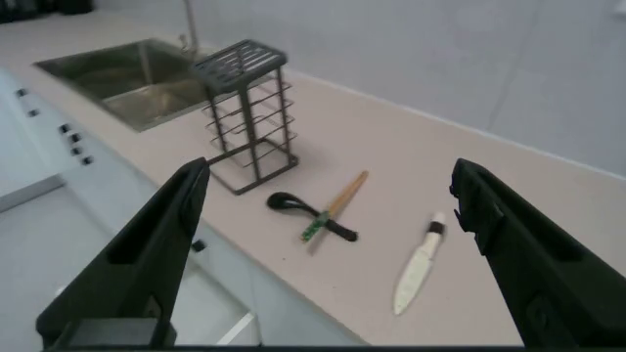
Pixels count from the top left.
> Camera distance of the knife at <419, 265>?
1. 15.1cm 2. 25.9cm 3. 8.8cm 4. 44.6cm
4
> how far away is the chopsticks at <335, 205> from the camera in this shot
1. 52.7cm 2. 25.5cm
1
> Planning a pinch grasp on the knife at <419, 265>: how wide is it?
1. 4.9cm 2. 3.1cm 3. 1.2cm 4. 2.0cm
2
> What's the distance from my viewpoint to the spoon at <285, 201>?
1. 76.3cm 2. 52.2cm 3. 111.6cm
2
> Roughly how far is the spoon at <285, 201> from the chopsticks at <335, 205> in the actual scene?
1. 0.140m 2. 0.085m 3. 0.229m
2
